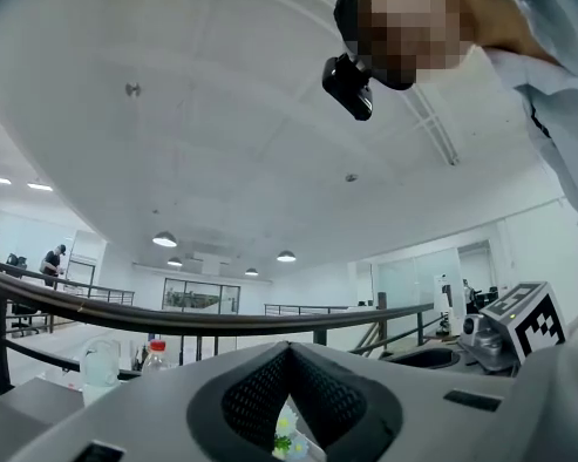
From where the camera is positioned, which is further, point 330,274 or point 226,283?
point 226,283

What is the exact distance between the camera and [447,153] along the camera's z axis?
2.371 meters

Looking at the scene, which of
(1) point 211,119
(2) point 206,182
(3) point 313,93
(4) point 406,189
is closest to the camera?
(3) point 313,93

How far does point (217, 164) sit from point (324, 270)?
4.216 m

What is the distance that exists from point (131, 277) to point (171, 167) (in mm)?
5186

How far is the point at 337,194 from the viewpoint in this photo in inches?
164.84

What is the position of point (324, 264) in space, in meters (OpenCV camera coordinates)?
(1.060, 0.998, 5.173)

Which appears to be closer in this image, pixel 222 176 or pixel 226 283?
pixel 222 176

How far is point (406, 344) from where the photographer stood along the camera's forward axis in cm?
333.6

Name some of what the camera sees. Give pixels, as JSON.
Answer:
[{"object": "flower", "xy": [285, 430]}]

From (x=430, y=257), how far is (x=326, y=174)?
3.745 metres

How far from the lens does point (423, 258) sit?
4.303m

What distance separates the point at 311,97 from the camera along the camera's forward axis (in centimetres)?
219.5

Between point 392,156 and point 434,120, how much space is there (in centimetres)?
109.2

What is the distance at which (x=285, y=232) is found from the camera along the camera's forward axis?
601.0cm

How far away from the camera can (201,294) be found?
6.170 m

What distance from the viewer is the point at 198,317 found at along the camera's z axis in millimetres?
533

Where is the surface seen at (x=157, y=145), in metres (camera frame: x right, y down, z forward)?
(-2.465, -1.667, 2.802)
